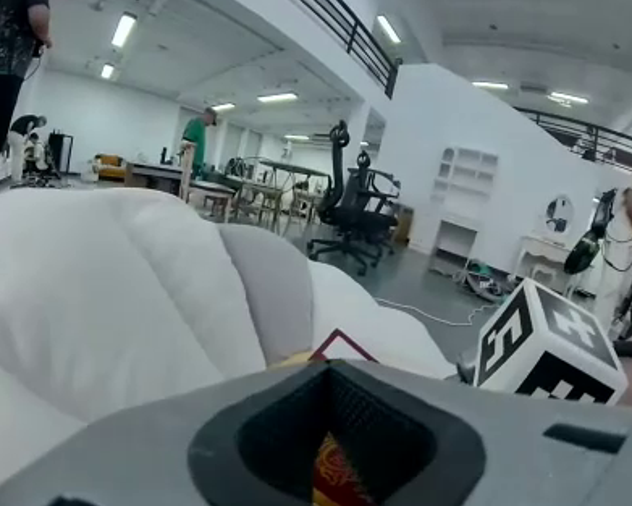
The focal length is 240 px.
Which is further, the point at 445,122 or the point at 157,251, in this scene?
the point at 445,122

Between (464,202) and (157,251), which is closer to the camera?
(157,251)

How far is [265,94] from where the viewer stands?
4909mm

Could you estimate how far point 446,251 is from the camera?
160.49 inches

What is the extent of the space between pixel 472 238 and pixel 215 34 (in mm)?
5309

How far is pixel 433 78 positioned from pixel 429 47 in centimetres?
262.4

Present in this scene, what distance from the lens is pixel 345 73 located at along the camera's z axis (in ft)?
10.862

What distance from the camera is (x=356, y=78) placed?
353.2 cm

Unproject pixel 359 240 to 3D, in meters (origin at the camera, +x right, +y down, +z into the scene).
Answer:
(0.392, -0.116, 2.169)

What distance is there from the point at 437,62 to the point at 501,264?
246.39 inches

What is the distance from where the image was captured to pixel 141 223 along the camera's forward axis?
307 millimetres

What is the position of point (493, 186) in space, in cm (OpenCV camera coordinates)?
(293.1, -107.2, 340.2)

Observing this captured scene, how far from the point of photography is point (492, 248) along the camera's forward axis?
3.529 m

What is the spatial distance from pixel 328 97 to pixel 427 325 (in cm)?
491.3

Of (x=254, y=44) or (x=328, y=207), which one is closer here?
(x=328, y=207)

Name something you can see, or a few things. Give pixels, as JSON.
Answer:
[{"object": "person", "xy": [7, 55]}]

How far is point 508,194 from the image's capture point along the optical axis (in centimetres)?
328.7

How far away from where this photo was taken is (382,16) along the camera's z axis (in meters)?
4.679
